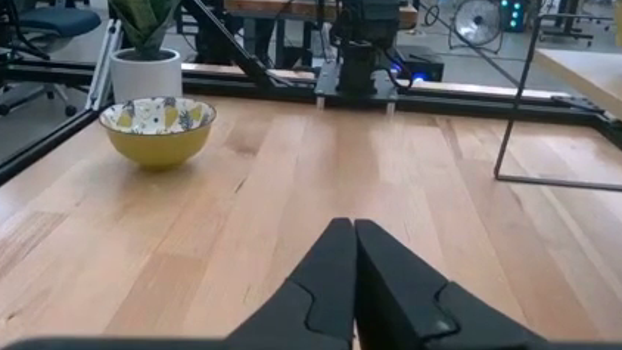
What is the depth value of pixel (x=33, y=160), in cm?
54 centimeters
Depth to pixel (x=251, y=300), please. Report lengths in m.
0.37 meters
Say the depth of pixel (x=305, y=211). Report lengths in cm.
48 centimeters
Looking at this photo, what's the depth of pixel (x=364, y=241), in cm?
9 centimeters
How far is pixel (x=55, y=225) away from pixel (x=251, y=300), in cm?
21 centimeters
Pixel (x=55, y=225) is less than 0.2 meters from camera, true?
no
